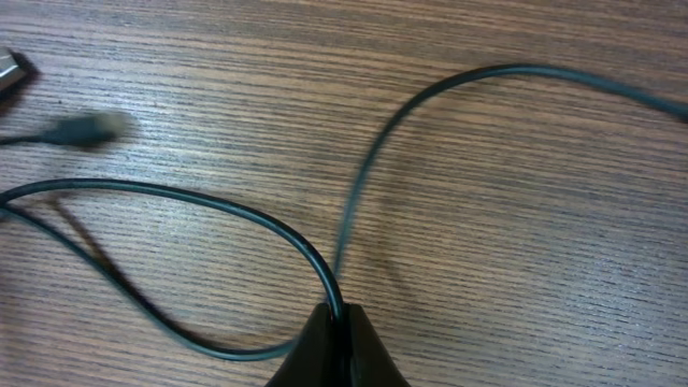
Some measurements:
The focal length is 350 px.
Estimate the distance between the camera and the spot at column 177, row 205.
roughly 12 centimetres

Estimate the distance between the camera and the spot at column 376, row 267.
roughly 12 centimetres

Estimate the distance between the camera and the spot at column 661, row 356.
roughly 11 centimetres

